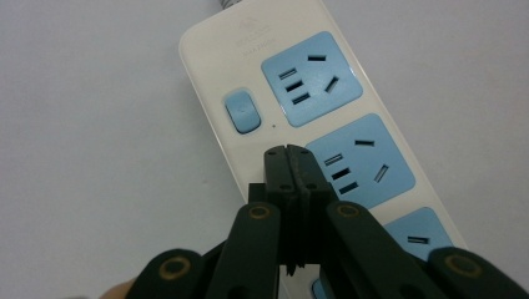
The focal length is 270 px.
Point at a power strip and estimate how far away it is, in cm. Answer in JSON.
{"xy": [208, 56], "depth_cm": 12.4}
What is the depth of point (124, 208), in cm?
14.9
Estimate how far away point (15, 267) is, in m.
0.15
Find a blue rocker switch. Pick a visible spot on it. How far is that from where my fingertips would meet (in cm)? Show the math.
Where the fingertips would meet: at (287, 167), depth ≈ 11.4 cm
Blue rocker switch: at (242, 112), depth ≈ 11.7 cm
Ahead = object depth − fingertip depth = 11.7 − 11.4 = 0.3 cm
Right of the fingertips ≈ -1.9 cm
Down from the fingertips ≈ -2.3 cm
Distance = √(ahead² + right² + down²) = √(0.3² + (-1.9)² + (-2.3)²) = 3.0 cm
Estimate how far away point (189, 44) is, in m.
0.13
